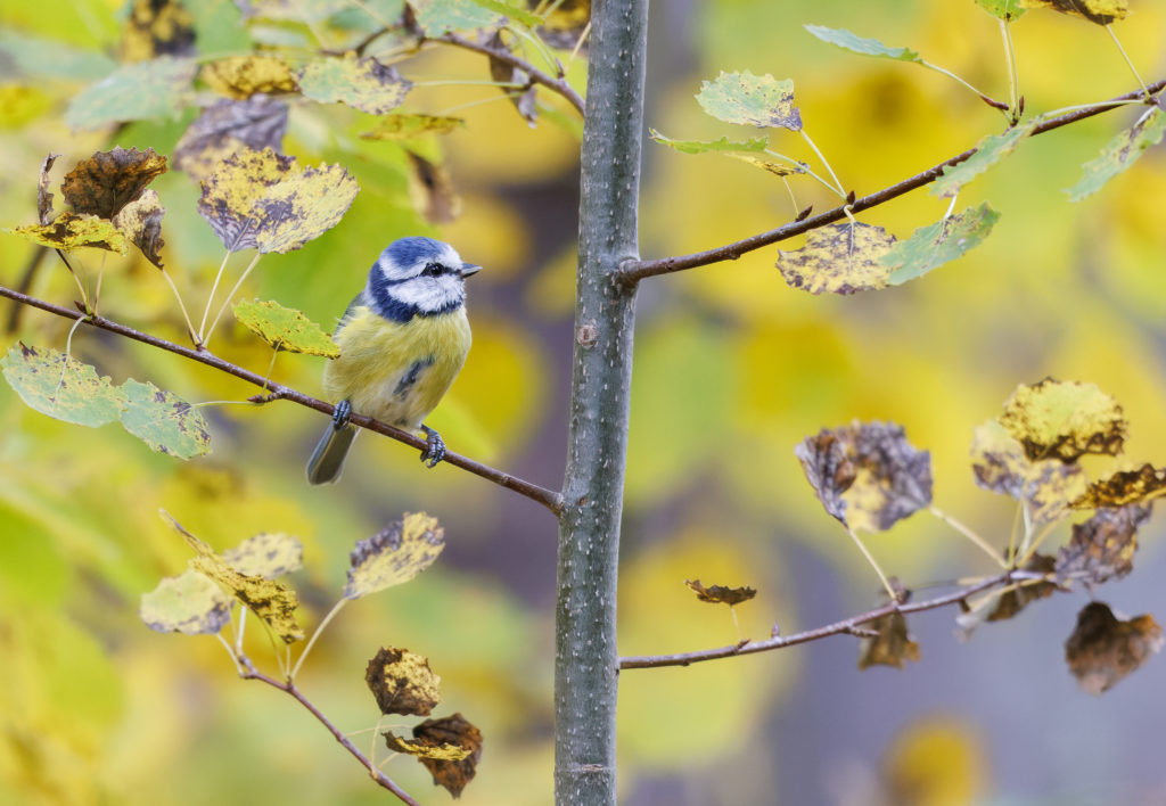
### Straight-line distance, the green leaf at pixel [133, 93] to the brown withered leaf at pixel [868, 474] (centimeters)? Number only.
27.5

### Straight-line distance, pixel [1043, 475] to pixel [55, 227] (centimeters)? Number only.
30.0

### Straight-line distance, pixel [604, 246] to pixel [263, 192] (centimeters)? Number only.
10.0

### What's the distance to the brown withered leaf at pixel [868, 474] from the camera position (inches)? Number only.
20.6

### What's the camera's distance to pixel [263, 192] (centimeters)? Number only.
46.4

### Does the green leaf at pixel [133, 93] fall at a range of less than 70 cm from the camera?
yes

